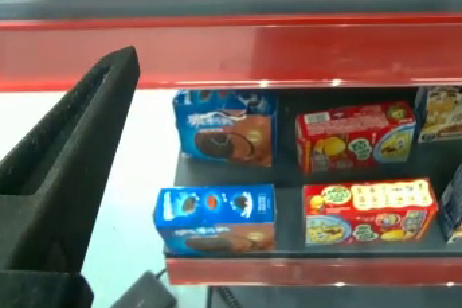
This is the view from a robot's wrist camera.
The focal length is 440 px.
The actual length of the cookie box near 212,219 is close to 13.4 cm.
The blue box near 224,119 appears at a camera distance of 56.9 cm.
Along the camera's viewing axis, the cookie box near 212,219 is 49.1 cm out.
